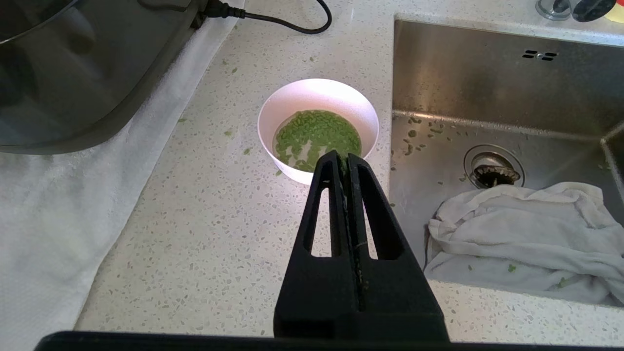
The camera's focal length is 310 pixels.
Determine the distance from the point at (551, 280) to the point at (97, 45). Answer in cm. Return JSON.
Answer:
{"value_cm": 69}
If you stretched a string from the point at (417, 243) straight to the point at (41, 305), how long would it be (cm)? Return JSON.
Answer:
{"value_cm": 49}
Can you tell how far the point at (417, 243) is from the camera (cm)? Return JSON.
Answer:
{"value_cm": 53}
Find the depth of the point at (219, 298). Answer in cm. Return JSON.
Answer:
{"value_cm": 28}
